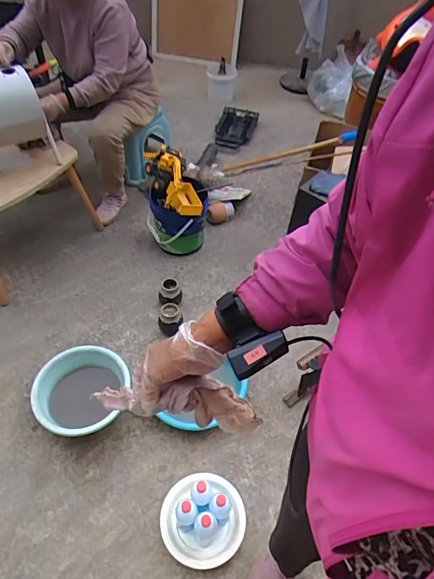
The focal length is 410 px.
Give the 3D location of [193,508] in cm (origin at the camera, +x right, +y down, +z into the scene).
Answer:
(-6.3, 58.0, 109.4)

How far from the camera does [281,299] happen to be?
1.486ft

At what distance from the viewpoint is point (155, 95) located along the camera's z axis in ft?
7.116

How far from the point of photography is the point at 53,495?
1254 mm

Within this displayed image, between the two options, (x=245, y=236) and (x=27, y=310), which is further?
(x=245, y=236)

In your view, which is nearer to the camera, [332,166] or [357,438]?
[357,438]

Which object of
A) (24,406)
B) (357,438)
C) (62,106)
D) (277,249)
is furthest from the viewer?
(62,106)

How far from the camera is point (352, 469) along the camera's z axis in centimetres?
26.8

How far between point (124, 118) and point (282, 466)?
165.5 cm

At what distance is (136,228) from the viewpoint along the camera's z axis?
80.98 inches

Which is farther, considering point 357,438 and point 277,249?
point 277,249

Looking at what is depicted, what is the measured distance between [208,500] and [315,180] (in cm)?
118.8

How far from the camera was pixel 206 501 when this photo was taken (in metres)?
1.137

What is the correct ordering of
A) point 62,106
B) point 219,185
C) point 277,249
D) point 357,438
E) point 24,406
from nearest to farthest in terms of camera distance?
point 357,438
point 277,249
point 24,406
point 62,106
point 219,185

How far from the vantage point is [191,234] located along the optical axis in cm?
186.5

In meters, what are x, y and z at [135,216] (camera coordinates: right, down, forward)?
(-0.422, -0.380, 2.148)

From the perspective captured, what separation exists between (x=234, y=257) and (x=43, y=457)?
1132 millimetres

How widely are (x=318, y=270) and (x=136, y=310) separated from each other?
1390 mm

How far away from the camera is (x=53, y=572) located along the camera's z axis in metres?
1.126

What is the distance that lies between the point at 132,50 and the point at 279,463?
5.945 ft

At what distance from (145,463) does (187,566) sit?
1.038 ft

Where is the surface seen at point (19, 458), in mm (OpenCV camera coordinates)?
(-627, 537, 1313)

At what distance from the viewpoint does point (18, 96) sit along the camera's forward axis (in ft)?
5.101
